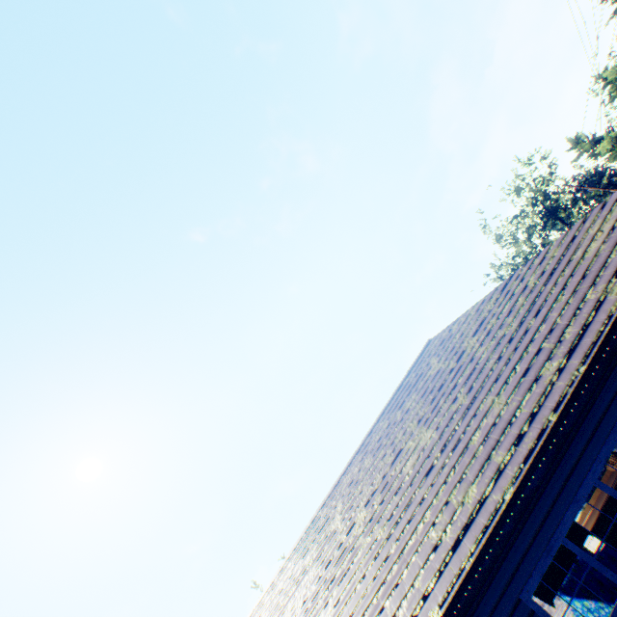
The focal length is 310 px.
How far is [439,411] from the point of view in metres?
7.85

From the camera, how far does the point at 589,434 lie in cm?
462

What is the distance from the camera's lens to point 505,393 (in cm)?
604

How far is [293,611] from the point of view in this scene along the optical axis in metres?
8.07

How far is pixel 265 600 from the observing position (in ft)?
33.2

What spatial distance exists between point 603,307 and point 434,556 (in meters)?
5.06

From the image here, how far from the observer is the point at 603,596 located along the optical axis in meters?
9.98

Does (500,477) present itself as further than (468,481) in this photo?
No

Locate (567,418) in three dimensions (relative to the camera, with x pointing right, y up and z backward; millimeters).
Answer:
(3769, -1607, -4492)

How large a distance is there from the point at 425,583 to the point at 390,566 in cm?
113

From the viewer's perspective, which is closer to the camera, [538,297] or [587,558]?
[587,558]

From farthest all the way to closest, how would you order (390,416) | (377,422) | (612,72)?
(612,72) → (377,422) → (390,416)

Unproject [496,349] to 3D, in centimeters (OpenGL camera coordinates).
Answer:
(444, -97, -727)

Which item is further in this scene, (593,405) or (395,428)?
(395,428)

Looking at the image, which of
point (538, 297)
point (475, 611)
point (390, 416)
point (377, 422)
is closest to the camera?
point (475, 611)

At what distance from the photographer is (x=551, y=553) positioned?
427 centimetres

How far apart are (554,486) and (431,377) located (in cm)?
495

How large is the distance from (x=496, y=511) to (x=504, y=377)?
2693 millimetres

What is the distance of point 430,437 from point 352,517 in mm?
3273

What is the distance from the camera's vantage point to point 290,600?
8.61m

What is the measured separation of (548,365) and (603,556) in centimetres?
1042

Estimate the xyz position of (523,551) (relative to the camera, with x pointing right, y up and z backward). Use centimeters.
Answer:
(307, -349, -442)

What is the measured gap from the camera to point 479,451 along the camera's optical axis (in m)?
5.70
